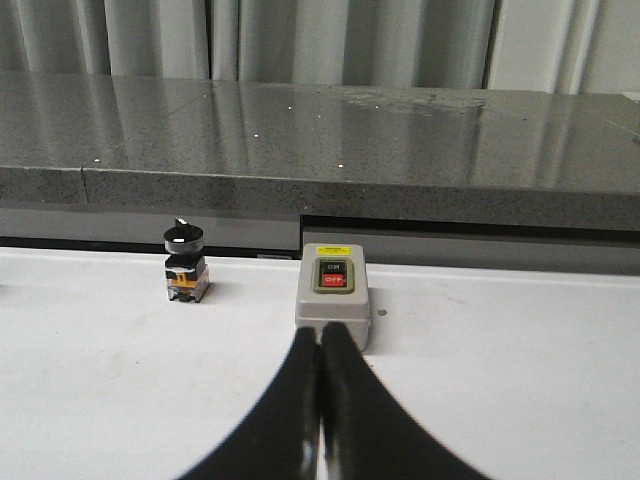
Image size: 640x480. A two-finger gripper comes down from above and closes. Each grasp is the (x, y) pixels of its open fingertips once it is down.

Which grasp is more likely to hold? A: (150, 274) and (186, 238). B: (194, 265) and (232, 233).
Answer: A

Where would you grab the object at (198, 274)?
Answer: [[153, 255], [213, 259]]

